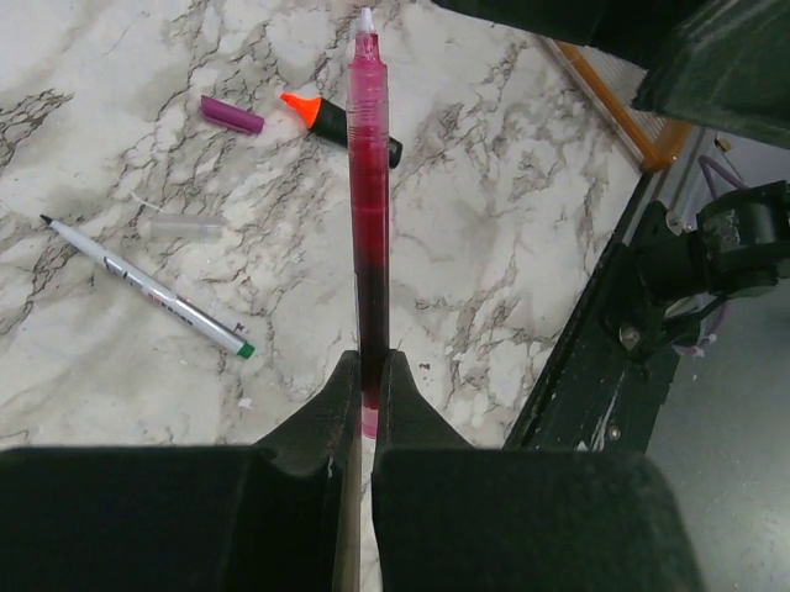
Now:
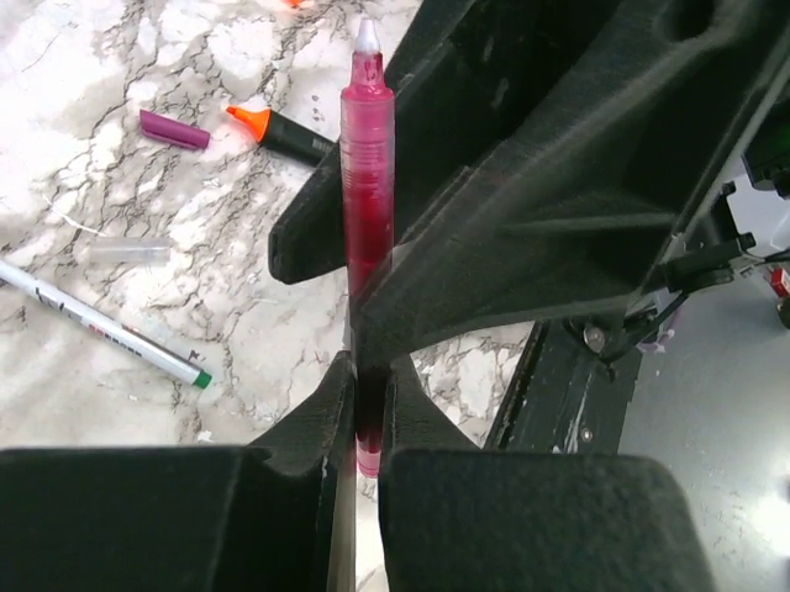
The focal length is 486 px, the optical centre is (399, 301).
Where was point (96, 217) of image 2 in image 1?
[158, 194]
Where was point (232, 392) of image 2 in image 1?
[272, 364]
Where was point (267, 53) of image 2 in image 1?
[321, 42]
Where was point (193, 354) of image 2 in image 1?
[238, 326]
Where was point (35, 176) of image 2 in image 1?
[107, 155]
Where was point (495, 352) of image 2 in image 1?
[527, 344]
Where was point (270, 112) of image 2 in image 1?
[321, 100]
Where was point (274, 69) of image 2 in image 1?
[327, 58]
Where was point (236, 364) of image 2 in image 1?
[277, 338]
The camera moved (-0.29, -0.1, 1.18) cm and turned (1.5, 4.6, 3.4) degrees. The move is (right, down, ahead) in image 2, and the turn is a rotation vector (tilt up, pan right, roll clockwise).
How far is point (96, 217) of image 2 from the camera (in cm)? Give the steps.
Match in image 1: (158, 194)
Lens distortion: small
With the camera's turn undone = (158, 194) rotated by (-1.5, -4.6, -3.4) degrees = (103, 219)
Parallax in x = 103 - 96 = 7 px, too small to triangulate
Estimated depth: about 27.3 cm
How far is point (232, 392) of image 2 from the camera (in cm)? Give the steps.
Match in image 1: (272, 364)
Lens distortion: small
With the camera's turn undone = (272, 364) rotated by (-1.5, -4.6, -3.4) degrees = (233, 388)
Parallax in y = 388 - 392 = -4 px, too small to triangulate
Estimated depth: about 28.7 cm
